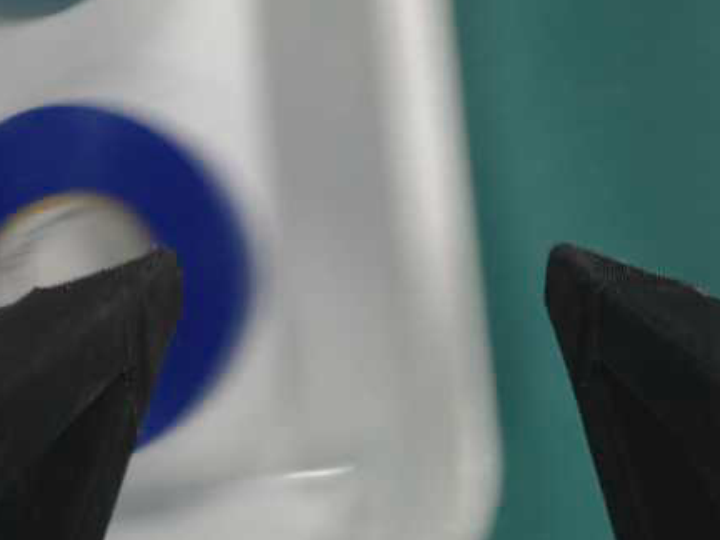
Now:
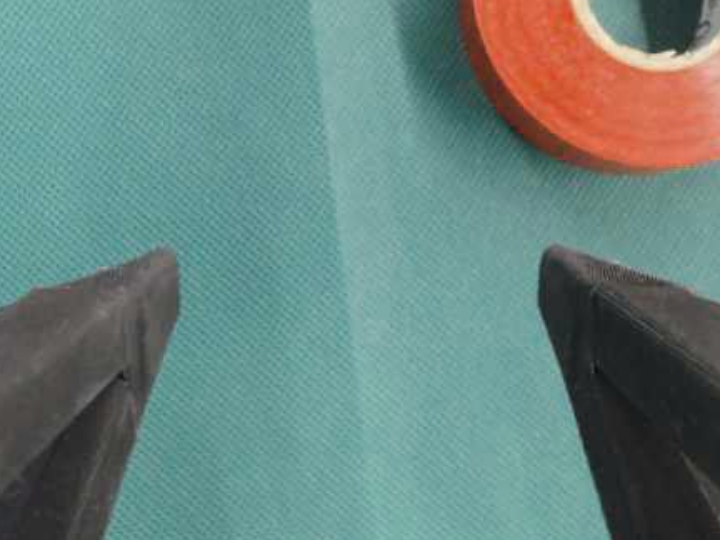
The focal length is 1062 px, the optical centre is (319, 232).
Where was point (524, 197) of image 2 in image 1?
out of view
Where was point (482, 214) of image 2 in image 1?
out of view
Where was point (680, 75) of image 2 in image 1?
out of view
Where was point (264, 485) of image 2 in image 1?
out of view
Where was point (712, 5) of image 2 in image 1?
out of view
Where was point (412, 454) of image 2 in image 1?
out of view
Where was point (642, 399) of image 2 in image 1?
on the gripper
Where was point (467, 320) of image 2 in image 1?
out of view
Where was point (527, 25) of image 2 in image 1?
out of view
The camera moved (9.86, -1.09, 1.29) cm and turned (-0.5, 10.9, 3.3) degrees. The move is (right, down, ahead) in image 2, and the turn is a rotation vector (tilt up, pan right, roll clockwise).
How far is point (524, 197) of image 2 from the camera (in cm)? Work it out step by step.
Same point in image 1: out of view, so can't triangulate
Depth ≈ 22.4 cm
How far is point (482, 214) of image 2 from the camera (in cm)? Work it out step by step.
Same point in image 1: out of view, so can't triangulate
Depth ≈ 22.4 cm
